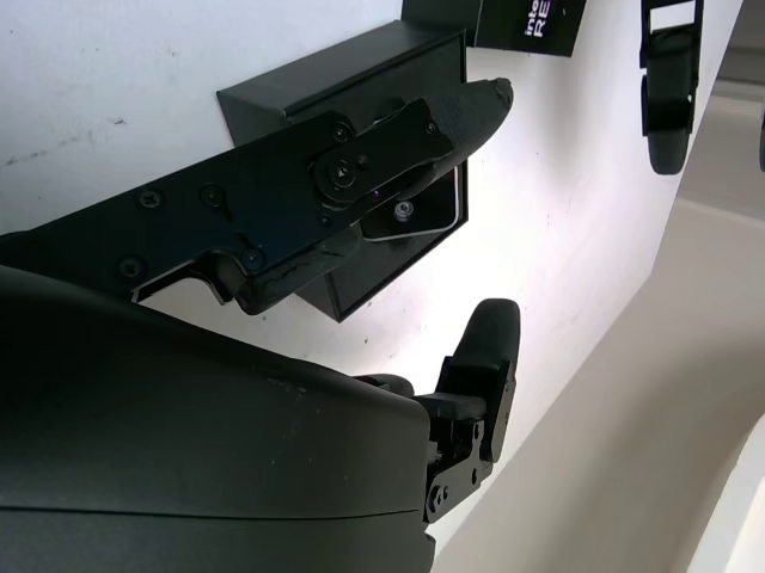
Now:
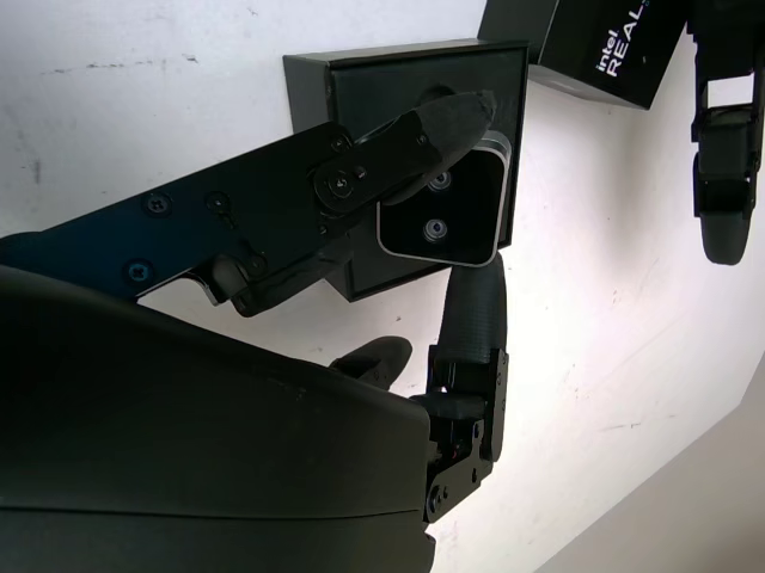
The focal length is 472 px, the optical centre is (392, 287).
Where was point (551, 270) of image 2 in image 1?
[494, 215]
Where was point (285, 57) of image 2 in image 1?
[219, 94]
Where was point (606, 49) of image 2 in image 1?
[532, 13]
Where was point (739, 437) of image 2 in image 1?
[650, 296]
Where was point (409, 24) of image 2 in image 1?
[334, 20]
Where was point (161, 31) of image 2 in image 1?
[79, 101]
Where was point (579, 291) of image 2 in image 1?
[519, 225]
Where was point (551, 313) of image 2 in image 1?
[498, 252]
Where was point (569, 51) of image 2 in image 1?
[500, 26]
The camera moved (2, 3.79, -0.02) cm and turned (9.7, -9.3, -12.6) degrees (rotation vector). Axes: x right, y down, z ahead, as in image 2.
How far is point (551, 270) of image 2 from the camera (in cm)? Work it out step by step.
Same point in image 1: (494, 215)
Lens distortion: small
With the camera's turn undone = (494, 215) rotated by (-9.7, 9.3, 12.6) degrees = (582, 327)
Shift in y = 327 - 270 = 57 px
Pixels from centre = 327 - 287 = 40 px
Depth = (focal length * move down - pixels from centre * move ahead) / shift = (472 * 3.79 - 40 * (-0.02)) / 57 = (1788.88 - (-0.8)) / 57 = 1789.68 / 57 = 31.4 cm
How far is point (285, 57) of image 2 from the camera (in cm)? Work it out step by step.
Same point in image 1: (219, 94)
Lens distortion: small
With the camera's turn undone = (219, 94) rotated by (-9.7, 9.3, 12.6) degrees = (341, 165)
Shift in y = 165 - 57 = 108 px
Pixels from centre = 165 - 287 = -122 px
Depth = (focal length * move down - pixels from centre * move ahead) / shift = (472 * 3.79 - (-122) * (-0.02)) / 108 = (1788.88 - 2.44) / 108 = 1786.44 / 108 = 16.5 cm
